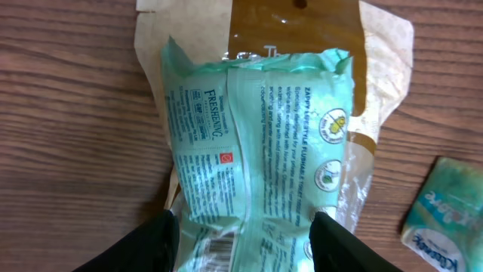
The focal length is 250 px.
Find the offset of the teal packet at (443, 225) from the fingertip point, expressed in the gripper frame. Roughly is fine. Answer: Right: 14cm, down: 6cm and forward: 5cm.
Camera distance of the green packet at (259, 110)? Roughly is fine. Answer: 9cm.
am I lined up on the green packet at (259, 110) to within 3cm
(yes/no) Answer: No.
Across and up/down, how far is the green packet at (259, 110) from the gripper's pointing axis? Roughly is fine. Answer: Right: 1cm and up: 4cm.
